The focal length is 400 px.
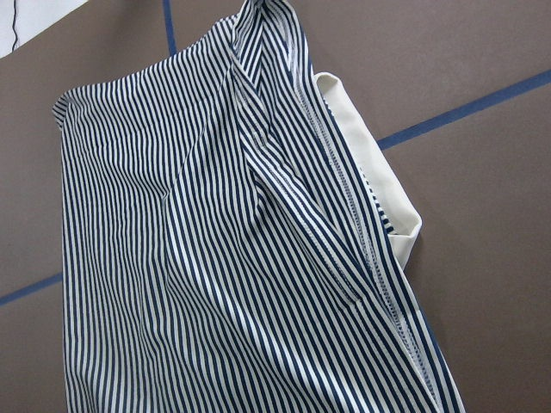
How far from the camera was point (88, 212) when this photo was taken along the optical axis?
437mm

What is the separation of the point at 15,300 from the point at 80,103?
0.237 meters

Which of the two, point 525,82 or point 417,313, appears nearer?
point 417,313

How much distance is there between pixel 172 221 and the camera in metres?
0.364

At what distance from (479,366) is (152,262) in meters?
0.275

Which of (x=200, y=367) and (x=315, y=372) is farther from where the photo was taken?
(x=200, y=367)

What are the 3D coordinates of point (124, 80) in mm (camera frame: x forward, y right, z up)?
(465, -178, 146)

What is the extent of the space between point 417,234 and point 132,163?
299 mm

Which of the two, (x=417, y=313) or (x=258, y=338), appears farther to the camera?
(x=258, y=338)

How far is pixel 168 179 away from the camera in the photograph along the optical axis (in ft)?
1.295

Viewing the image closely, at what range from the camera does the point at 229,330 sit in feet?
1.037

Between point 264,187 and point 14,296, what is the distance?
1.065 feet

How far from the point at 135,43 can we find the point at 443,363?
487 mm

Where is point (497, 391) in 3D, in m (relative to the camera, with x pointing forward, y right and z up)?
(0.244, 0.136, -0.115)

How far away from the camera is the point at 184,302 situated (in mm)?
345

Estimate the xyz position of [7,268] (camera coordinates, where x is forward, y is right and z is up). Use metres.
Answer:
(0.465, -0.316, -0.075)

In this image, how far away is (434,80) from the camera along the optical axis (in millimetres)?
326

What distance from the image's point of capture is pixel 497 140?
0.291m

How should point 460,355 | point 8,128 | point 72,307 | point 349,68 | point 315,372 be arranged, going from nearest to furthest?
point 460,355
point 315,372
point 349,68
point 72,307
point 8,128

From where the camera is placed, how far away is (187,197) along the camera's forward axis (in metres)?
0.373

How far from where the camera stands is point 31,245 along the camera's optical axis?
1.510 ft

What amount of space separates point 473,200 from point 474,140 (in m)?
0.047

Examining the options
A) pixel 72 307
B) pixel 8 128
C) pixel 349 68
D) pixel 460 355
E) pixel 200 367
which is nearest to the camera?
pixel 460 355
